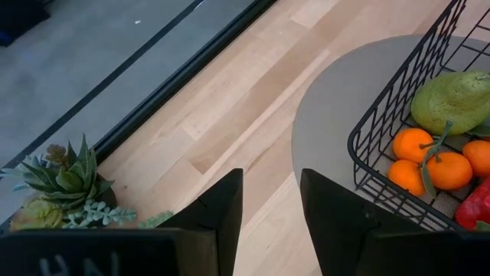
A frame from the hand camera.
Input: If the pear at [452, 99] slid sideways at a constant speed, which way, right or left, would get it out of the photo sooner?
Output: Right.
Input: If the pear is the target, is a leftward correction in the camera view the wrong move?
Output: Yes.
